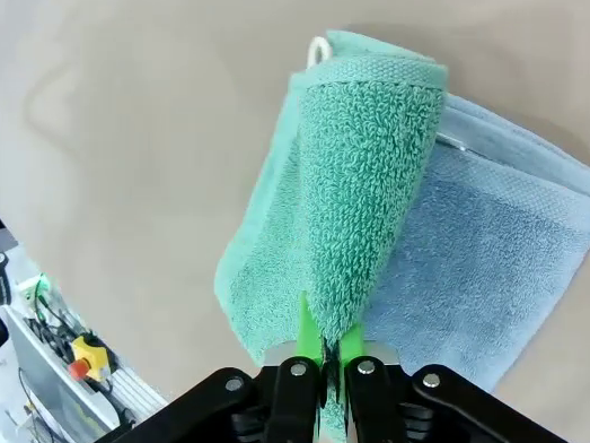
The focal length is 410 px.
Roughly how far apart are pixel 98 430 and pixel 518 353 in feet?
3.242

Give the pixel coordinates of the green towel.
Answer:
(343, 206)

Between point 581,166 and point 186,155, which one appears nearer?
point 581,166

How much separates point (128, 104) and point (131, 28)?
7.8 centimetres

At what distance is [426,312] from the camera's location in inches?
9.57

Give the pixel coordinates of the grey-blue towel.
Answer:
(484, 261)

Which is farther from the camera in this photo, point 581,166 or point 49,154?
point 49,154

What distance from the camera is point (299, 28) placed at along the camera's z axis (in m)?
0.270

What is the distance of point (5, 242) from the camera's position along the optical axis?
85.24 inches

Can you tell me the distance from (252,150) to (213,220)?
0.074 metres

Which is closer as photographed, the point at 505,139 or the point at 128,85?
the point at 505,139

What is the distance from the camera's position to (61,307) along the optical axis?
0.878 meters

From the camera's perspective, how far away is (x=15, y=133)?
1.836 ft

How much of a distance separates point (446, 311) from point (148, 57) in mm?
335

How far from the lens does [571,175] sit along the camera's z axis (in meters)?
0.180

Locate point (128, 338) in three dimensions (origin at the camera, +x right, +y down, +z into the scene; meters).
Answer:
(-0.211, 0.147, 0.476)

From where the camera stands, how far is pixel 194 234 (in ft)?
1.198

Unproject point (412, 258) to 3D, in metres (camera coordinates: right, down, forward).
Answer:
(0.071, 0.022, 0.241)

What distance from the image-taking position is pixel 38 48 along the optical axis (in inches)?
18.71
